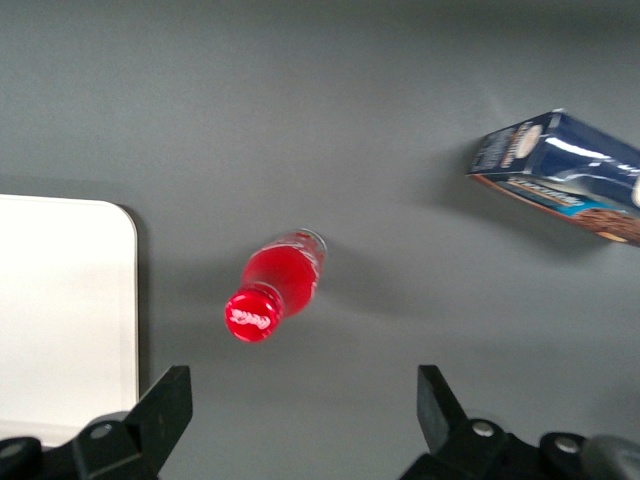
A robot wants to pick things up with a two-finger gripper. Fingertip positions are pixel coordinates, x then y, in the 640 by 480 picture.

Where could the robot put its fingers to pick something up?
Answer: [[233, 266], [305, 315]]

